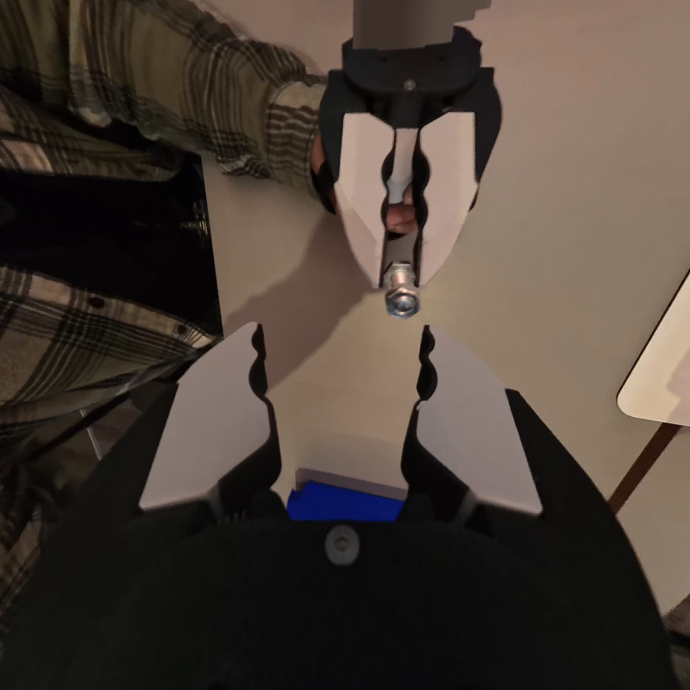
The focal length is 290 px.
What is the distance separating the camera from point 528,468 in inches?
2.60

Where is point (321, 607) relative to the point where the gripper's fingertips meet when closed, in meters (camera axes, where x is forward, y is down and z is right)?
(-0.101, 0.048, -0.003)

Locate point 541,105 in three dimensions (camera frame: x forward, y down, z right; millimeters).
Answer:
(255, -211, 173)

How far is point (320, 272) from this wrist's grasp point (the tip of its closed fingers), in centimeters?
23.2

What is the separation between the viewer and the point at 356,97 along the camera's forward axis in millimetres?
154

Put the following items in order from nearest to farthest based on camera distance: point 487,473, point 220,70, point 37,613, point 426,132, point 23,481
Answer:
point 37,613 < point 487,473 < point 426,132 < point 220,70 < point 23,481

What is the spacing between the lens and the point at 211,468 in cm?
6.5

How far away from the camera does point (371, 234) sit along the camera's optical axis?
0.447 ft

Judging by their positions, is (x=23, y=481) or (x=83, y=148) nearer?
(x=23, y=481)

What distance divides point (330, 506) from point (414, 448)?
1.554ft

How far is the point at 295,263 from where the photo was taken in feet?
1.183

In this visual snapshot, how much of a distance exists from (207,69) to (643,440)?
606 mm

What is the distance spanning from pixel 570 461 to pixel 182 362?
462 millimetres

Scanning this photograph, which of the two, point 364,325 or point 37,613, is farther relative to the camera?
point 364,325

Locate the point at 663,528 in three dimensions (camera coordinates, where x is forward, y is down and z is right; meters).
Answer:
(0.411, 0.260, 0.452)

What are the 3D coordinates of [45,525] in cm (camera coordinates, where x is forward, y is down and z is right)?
(22.3, 13.9, -23.0)

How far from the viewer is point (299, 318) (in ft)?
1.283

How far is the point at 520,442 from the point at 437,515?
2.7 centimetres

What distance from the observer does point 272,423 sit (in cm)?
7.8

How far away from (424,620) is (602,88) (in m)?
0.383

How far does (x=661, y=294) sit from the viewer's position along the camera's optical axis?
0.296 m

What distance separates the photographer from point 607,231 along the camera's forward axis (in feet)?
0.927

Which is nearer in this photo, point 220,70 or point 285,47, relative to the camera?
point 220,70

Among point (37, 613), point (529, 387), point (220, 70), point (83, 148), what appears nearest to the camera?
point (37, 613)

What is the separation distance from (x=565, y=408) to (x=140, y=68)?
55.8cm

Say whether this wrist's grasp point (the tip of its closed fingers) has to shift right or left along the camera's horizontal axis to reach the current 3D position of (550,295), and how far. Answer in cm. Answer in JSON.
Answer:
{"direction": "right", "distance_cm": 22.5}

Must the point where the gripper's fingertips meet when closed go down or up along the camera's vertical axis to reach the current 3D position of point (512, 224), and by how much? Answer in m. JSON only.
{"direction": "up", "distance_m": 0.114}
